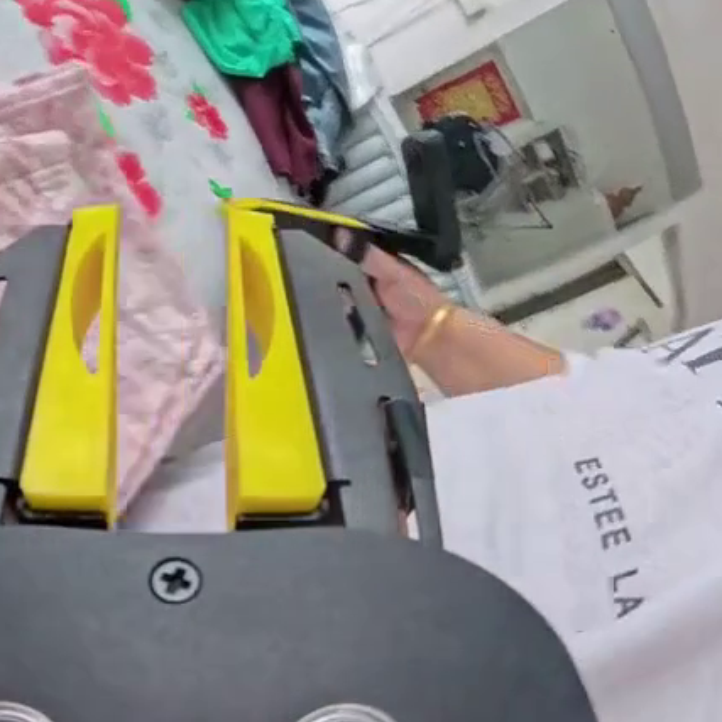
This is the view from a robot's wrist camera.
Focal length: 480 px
**Question:** What's the depth of the spot at (350,396) in this frame? In inches, please.
**Answer:** 3 inches

**Question:** What depth would a depth sensor at the camera report for the spot at (281,443)? In inches, please.
**Answer:** 3 inches

**Question:** how much farther is the spot at (5,347) compared to the spot at (16,621)
In inches, please.
**Answer:** 1 inch

**Question:** depth from camera for the spot at (266,574)
In inches, please.
**Answer:** 2 inches

**Question:** Need to know the nearer one: the spot at (56,432) or the spot at (12,612).
**Answer:** The spot at (12,612)

